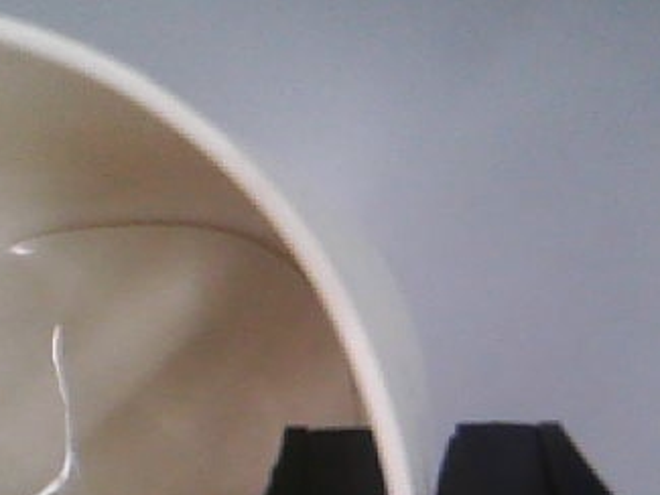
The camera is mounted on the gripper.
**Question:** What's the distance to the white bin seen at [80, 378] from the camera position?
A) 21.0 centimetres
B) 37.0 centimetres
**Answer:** A) 21.0 centimetres

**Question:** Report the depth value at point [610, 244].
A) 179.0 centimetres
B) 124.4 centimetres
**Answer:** B) 124.4 centimetres

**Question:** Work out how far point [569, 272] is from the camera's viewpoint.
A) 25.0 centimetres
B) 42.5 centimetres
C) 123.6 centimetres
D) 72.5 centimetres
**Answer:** C) 123.6 centimetres

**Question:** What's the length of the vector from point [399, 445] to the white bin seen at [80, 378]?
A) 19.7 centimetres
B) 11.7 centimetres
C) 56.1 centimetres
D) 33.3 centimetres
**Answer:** B) 11.7 centimetres

